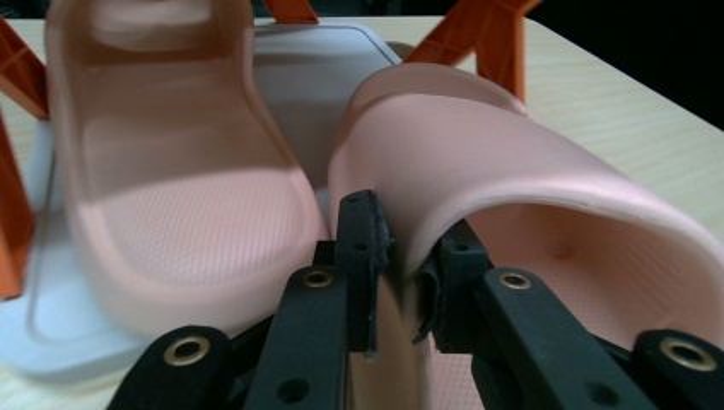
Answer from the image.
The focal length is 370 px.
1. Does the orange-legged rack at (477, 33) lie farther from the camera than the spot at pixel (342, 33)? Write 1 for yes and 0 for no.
0
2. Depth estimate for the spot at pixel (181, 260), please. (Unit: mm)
About 118 millimetres.
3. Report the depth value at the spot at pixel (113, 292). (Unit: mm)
About 112 millimetres.
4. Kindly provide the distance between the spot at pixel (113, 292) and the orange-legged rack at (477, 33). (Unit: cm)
About 21.8 centimetres.
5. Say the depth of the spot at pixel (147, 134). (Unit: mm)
About 152 millimetres.
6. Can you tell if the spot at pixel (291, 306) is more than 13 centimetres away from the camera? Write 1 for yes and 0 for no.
0
